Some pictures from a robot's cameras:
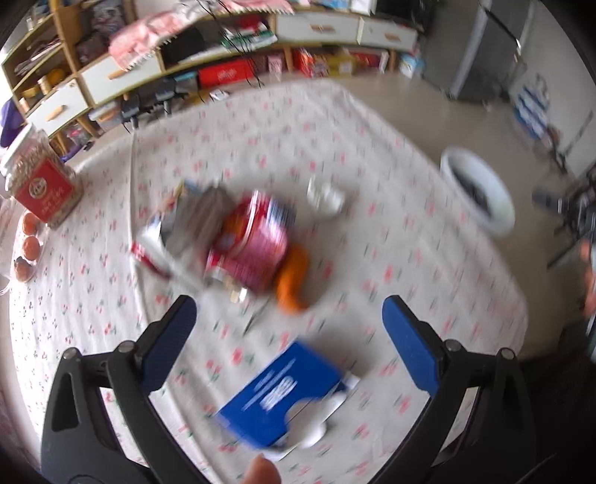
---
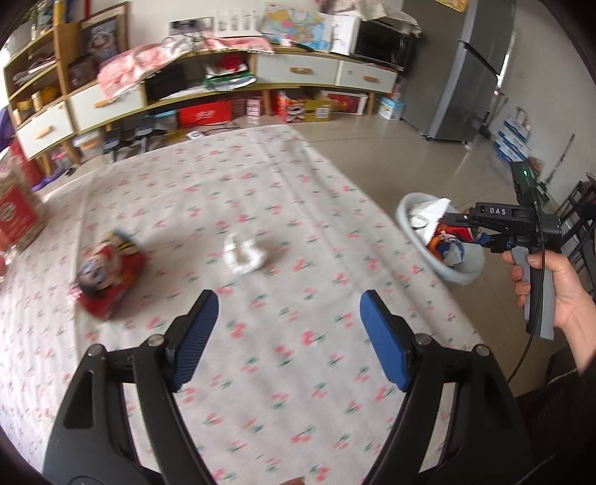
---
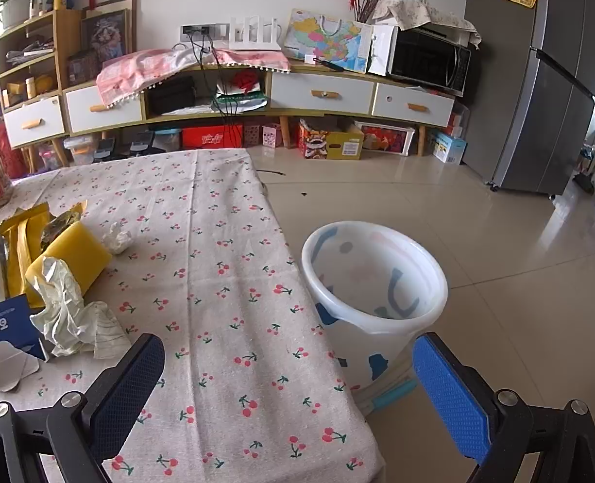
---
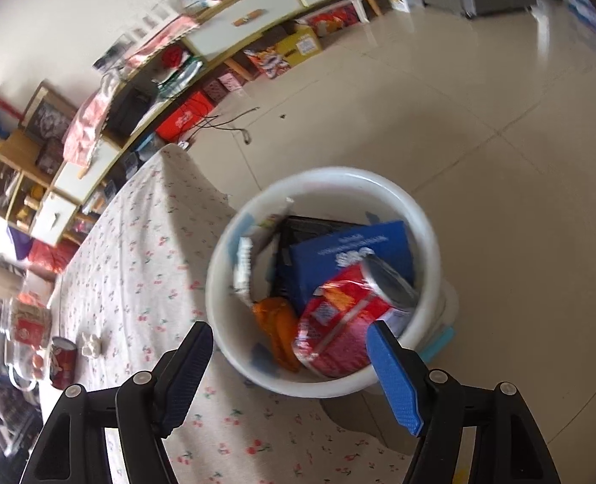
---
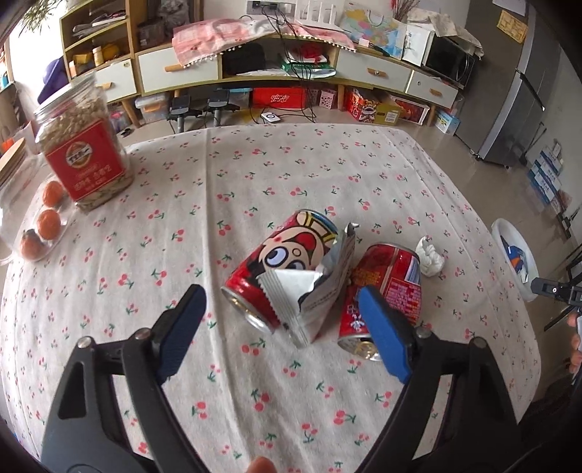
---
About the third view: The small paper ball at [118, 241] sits 0.303 m from the camera.
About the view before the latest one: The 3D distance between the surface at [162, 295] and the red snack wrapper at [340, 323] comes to 0.181 m.
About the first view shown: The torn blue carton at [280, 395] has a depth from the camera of 0.138 m.
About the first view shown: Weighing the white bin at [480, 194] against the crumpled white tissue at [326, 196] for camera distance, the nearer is the crumpled white tissue.
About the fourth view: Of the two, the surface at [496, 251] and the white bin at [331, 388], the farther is the surface at [496, 251].
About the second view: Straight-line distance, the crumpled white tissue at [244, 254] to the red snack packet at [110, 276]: 0.132 m.
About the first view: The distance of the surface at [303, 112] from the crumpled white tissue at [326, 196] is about 0.175 m.
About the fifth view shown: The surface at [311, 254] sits 0.146 m from the camera.
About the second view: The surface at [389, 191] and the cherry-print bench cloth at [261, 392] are 0.883 m apart.
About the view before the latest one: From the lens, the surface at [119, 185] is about 1.021 m away.
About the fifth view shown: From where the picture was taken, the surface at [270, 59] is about 0.910 m away.
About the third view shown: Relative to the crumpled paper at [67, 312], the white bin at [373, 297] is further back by 0.293 m.
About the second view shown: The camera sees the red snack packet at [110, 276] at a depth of 0.156 m.
